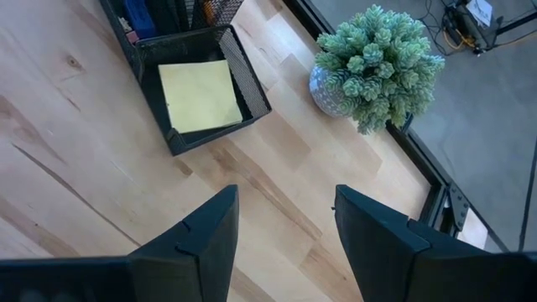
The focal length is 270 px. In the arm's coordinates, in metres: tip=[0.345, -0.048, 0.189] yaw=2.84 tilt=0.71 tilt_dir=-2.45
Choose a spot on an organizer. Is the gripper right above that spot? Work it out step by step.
Organizer: at (164, 120)
Spot straight below the gripper: (195, 205)
Gap right in the image ≈ -0.038 m
Gap up in the image ≈ 0.088 m
Image right, in the arm's axes = (cos(yaw), sin(yaw)) = (cos(2.84), sin(2.84)) = (-0.955, 0.297)
Image up, in the arm's axes = (-sin(yaw), cos(yaw)) = (-0.297, -0.955)
Move = gap right × image right + gap up × image up = -0.038 × (-0.955, 0.297) + 0.088 × (-0.297, -0.955) = (0.010, -0.095) m
Goal = tip + move = (0.345, -0.048) + (0.010, -0.095) = (0.355, -0.143) m
Length of the move = √(0.010² + (-0.095)²) = 0.096 m
Lined up (within 0.02 m)? 0.096 ≥ 0.02, so no
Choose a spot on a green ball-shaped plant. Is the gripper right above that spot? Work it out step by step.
Green ball-shaped plant: at (375, 51)
Spot straight below the gripper: (195, 205)
Gap right in the image ≈ 0.152 m
Gap up in the image ≈ 0.155 m
Image right, in the arm's axes = (cos(yaw), sin(yaw)) = (cos(2.84), sin(2.84)) = (-0.955, 0.297)
Image up, in the arm's axes = (-sin(yaw), cos(yaw)) = (-0.297, -0.955)
Move = gap right × image right + gap up × image up = 0.152 × (-0.955, 0.297) + 0.155 × (-0.297, -0.955) = (-0.191, -0.103) m
Goal = tip + move = (0.345, -0.048) + (-0.191, -0.103) = (0.154, -0.151) m
Length of the move = √((-0.191)² + (-0.103)²) = 0.217 m
Lined up (within 0.02 m)? 0.217 ≥ 0.02, so no
